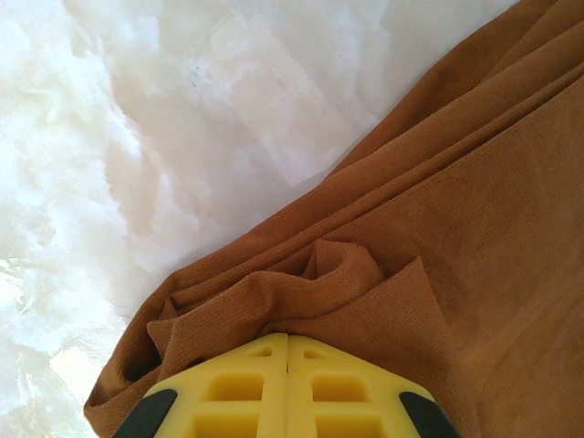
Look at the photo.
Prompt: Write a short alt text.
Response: A yellow gripper reaches toward crumpled brown fabric lying on a glossy, white marbled surface.

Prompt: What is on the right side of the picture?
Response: It is a piece of folded, wrinkled brown fabric.

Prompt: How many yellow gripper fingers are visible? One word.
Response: Two

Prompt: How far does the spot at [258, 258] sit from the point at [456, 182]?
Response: 6.4 centimeters or so.

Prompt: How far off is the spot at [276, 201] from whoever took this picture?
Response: 12.3 centimeters or so.

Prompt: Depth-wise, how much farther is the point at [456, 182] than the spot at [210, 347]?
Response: That's about 2.5 centimeters.

